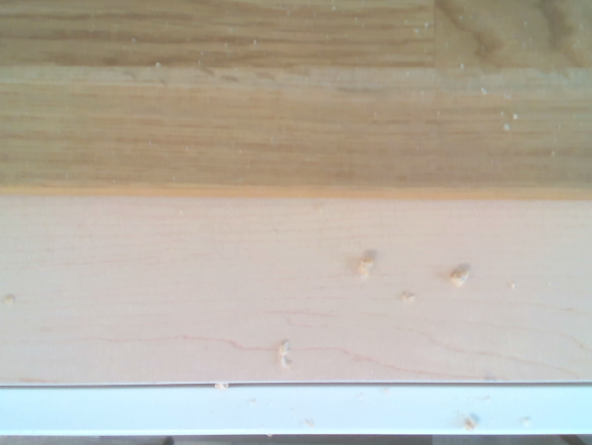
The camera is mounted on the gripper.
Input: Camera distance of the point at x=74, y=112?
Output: In camera coordinates, the point at x=74, y=112 has a depth of 21.9 cm.
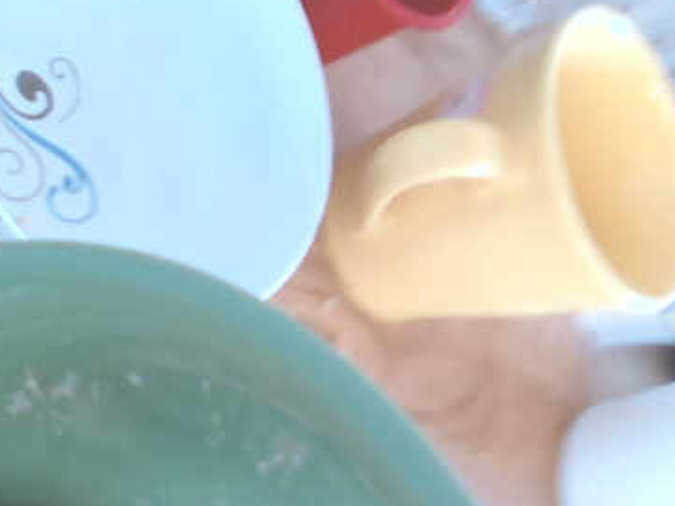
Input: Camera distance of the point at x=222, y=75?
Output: In camera coordinates, the point at x=222, y=75 has a depth of 35.7 cm.
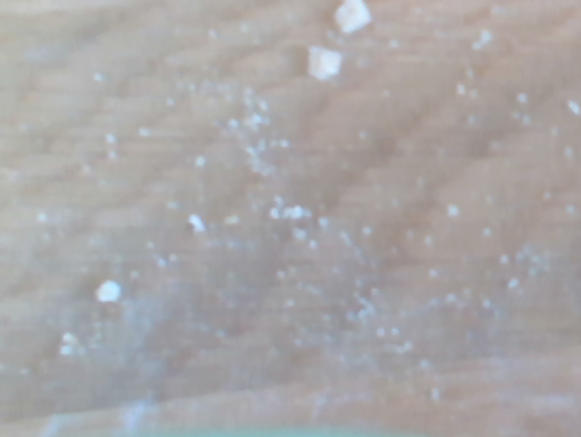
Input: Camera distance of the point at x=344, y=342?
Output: In camera coordinates, the point at x=344, y=342 has a depth of 15.9 cm.
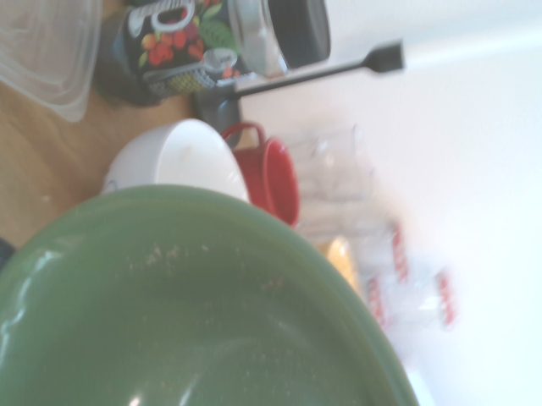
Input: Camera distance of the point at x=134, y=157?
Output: In camera coordinates, the point at x=134, y=157 has a depth of 30.7 cm.
